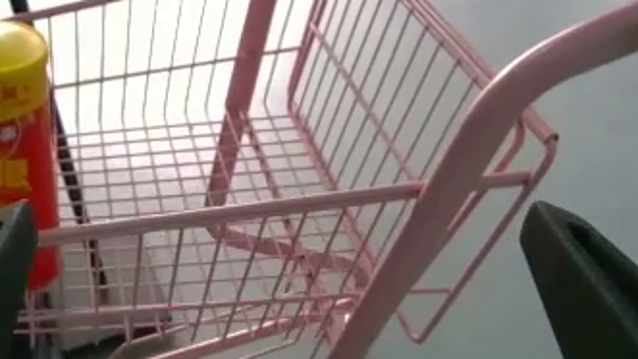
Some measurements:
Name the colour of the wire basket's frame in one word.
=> Pink
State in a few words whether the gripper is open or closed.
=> It is open
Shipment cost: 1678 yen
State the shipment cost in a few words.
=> 1678 yen
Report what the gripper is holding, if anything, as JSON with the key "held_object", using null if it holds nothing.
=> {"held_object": null}
The point at <488, 14> or the point at <604, 43>, which one's closer?
=> point at <604, 43>
